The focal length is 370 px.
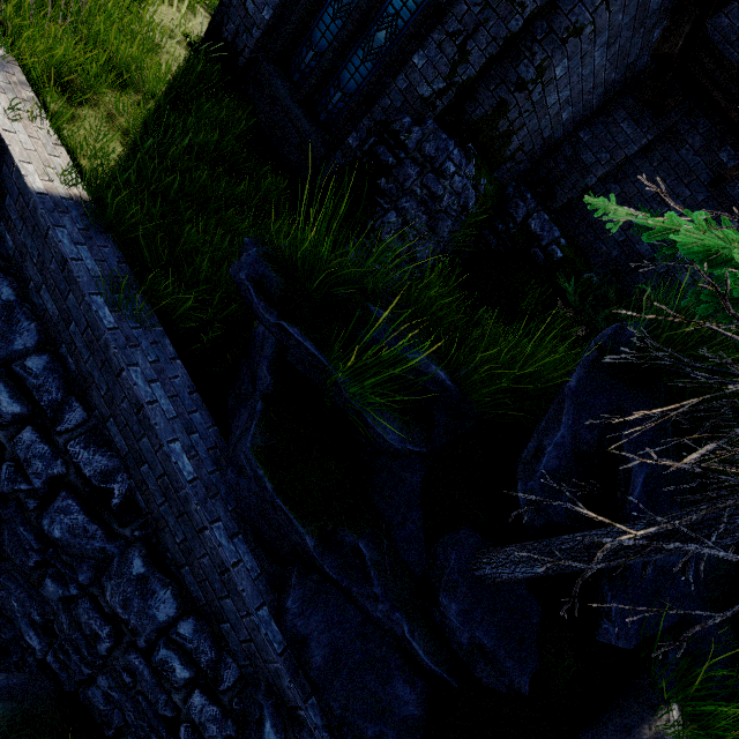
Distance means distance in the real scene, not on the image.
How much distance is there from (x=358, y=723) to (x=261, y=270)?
3.56 meters

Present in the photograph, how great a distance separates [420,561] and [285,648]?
1.24 m

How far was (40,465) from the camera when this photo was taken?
3.33 m

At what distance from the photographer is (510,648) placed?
8.83 ft

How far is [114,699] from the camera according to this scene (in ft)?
11.0

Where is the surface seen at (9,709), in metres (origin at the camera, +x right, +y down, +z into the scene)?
(-3.06, 2.89, 3.14)

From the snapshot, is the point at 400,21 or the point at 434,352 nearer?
the point at 434,352

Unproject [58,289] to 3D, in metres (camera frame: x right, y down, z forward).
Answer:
(-2.90, -0.75, 3.44)

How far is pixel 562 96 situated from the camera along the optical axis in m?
5.94

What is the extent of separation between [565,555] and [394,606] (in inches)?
50.7

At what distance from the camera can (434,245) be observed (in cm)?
661

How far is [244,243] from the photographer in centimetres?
344

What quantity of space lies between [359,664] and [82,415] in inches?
130

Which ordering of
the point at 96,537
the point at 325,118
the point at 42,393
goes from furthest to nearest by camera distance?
1. the point at 325,118
2. the point at 42,393
3. the point at 96,537

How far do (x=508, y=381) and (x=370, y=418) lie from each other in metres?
1.40

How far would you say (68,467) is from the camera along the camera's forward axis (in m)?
3.38

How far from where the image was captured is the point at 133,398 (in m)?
3.13

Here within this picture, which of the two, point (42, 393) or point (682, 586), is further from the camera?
point (42, 393)

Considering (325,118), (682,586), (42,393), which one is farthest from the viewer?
(325,118)

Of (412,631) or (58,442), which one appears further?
(58,442)

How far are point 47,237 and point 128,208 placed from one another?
76 centimetres

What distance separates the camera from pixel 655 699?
88.4 inches

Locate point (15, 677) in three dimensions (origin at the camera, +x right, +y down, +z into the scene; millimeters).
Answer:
(-3371, 2931, 3520)
